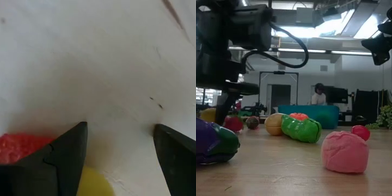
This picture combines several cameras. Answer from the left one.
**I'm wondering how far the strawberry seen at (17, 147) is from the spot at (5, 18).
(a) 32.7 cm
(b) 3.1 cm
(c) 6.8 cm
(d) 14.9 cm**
(c)

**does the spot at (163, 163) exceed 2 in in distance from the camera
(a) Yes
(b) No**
(a)

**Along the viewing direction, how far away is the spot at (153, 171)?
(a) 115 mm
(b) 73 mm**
(a)

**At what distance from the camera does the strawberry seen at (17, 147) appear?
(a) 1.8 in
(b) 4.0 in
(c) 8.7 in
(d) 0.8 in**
(b)

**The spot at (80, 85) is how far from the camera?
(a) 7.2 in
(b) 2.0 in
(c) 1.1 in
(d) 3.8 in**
(d)

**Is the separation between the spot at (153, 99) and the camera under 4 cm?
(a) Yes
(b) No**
(b)

